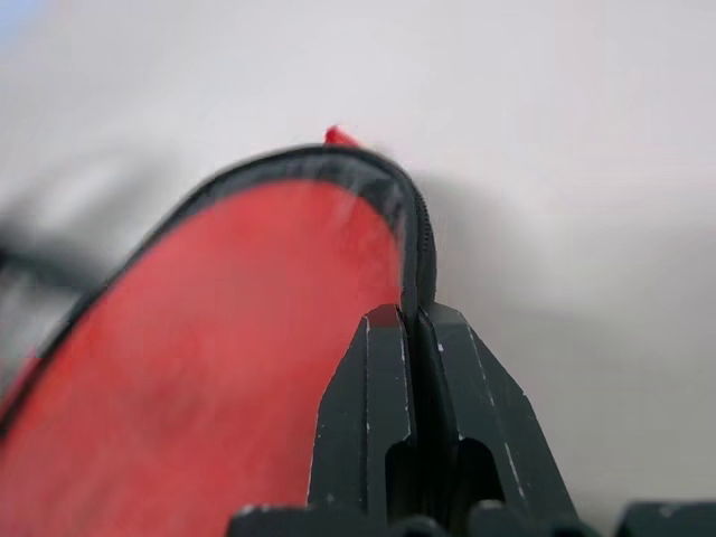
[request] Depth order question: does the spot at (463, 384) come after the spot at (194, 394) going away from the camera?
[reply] no
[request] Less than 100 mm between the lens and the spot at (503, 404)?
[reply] yes
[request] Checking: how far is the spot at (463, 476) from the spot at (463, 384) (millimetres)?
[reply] 13 mm
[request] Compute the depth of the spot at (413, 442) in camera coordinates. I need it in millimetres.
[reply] 60 mm
